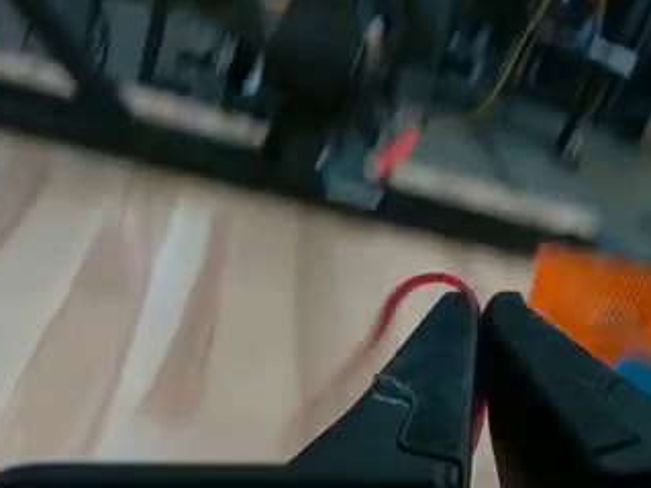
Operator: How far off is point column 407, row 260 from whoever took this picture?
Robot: 568 mm
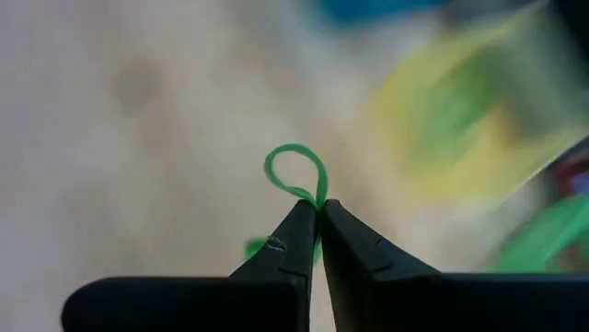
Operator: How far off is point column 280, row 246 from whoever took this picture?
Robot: 70 mm
